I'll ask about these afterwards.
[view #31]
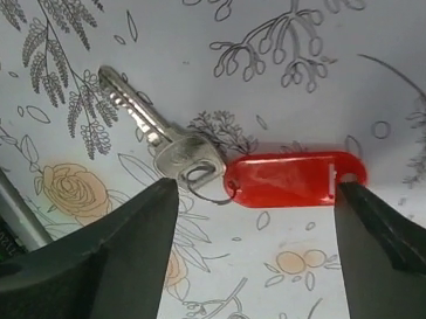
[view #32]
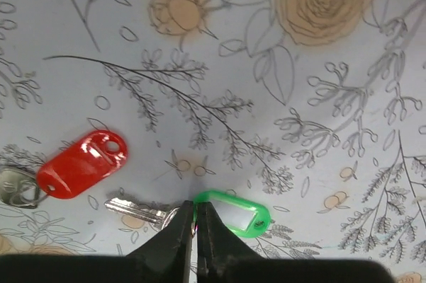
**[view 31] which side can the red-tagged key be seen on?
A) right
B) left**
A) right

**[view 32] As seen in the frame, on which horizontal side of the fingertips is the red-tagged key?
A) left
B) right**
A) left

